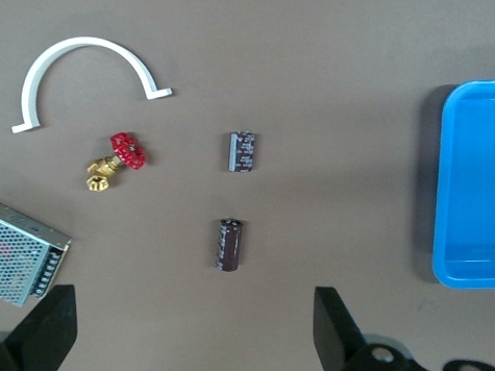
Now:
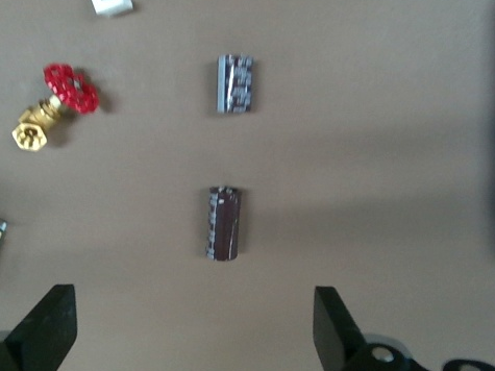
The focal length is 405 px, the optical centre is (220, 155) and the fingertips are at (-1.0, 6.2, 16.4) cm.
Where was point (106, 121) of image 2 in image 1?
[149, 171]
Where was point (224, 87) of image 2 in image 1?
[235, 154]
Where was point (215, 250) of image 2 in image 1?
[223, 264]
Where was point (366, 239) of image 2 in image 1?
[328, 258]
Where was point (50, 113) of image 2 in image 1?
[112, 167]
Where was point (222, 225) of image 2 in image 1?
[228, 247]
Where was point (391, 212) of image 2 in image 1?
[346, 240]
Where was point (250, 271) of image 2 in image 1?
[247, 278]
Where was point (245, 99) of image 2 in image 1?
[248, 163]
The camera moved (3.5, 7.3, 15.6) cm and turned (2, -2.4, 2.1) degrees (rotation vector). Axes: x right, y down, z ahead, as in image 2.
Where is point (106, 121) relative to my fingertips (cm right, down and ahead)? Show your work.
In image 1: (149, 171)
Lens distortion: small
Corrected for the turn = (149, 171) rotated by (-2, 2.4, -2.1) degrees = (167, 187)
Shift in y = 187 - 121 = 66 px
Pixels from centre = 187 - 155 = 32 px
Depth = (focal length · move down - pixels from centre · move ahead) / shift = (405 · 7.3 - 32 · 15.6) / 66 = (2956.5 - 499.2) / 66 = 2457.3 / 66 = 37.2 cm
Right of the camera = (x - centre x) · depth / focal length = (106 - 220) · 37.2 / 405 = -10.5 cm
Down from the camera = (y - centre y) · depth / focal length = (121 - 155) · 37.2 / 405 = -3.1 cm
From the fingertips = (right, down, depth) - fingertips = (-10.5, -3.1, 37.2) - (-1.0, 6.2, 16.4) = (-9.5, -9.3, 20.8) cm
If I closed now, would that point be between the fingertips? no
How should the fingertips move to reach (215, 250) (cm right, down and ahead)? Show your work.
In image 1: (223, 264)
Lens distortion: small
Corrected for the turn = (223, 264) rotated by (-2, 2.4, -2.1) degrees = (244, 279)
Shift in x = 244 - 215 = 29 px
Pixels from centre = 244 - 220 = 24 px
Depth = (focal length · move right - pixels from centre · move ahead) / shift = (405 · 3.5 - 24 · 15.6) / 29 = (1417.5 - 374.4) / 29 = 1043.1 / 29 = 36.0 cm
Right of the camera = (x - centre x) · depth / focal length = (215 - 220) · 36.0 / 405 = -0.4 cm
Down from the camera = (y - centre y) · depth / focal length = (250 - 155) · 36.0 / 405 = 8.4 cm
From the fingertips = (right, down, depth) - fingertips = (-0.4, 8.4, 36.0) - (-1.0, 6.2, 16.4) = (0.6, 2.2, 19.6) cm
If I closed now, would that point be between the fingertips? no
